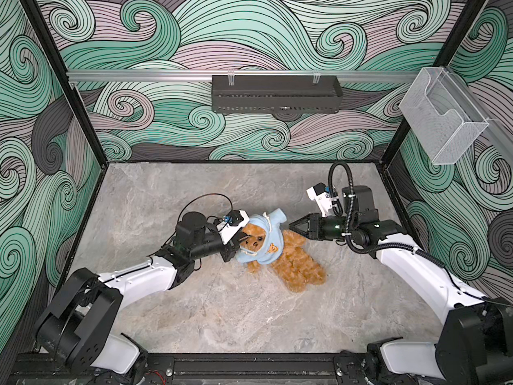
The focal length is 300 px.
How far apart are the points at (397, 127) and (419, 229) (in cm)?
39.3
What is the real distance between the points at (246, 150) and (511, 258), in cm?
86.5
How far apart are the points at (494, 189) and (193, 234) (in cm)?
77.8
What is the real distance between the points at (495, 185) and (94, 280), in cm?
95.7
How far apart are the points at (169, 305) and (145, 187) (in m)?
0.478
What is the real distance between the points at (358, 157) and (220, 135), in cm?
59.7
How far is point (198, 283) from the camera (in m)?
0.907
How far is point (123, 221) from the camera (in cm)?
104.9
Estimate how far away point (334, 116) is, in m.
1.114
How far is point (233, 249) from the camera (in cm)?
73.2
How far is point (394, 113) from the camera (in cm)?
110.1
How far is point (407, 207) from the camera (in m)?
1.138
